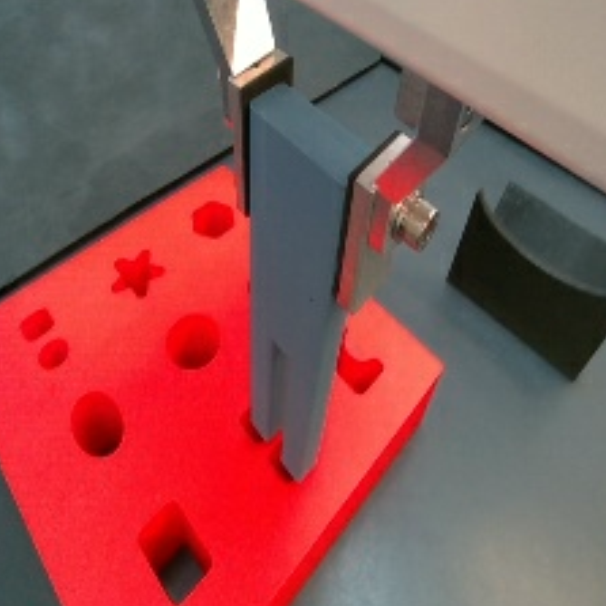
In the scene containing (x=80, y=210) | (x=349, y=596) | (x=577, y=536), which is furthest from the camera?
(x=80, y=210)

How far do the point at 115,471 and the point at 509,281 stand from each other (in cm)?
30.9

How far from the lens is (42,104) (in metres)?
0.357

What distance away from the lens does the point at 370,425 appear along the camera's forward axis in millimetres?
251

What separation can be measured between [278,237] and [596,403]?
0.314m

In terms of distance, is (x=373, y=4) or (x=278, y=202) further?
(x=278, y=202)

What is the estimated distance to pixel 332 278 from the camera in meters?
0.132

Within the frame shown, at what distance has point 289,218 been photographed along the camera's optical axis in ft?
0.443

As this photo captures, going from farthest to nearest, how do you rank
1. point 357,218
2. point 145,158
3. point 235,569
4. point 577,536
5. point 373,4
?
point 145,158, point 577,536, point 235,569, point 357,218, point 373,4

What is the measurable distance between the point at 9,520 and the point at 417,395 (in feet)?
0.850

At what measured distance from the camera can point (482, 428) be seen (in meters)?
0.316

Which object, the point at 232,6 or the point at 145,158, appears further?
the point at 145,158

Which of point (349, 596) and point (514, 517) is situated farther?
point (514, 517)

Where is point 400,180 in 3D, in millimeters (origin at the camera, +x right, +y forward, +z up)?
(23, 105, 22)

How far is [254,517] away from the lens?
0.215 metres

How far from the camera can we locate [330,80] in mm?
557

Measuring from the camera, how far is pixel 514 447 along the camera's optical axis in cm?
31.0

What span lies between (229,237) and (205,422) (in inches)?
4.82

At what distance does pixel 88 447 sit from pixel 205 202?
166 mm

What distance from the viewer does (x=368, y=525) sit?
270 millimetres

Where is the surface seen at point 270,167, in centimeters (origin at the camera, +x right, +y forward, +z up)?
(-1.0, 13.2, 3.1)

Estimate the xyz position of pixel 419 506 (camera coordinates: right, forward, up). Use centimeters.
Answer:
(7.6, 27.9, -10.0)

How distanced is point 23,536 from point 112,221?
0.227 metres
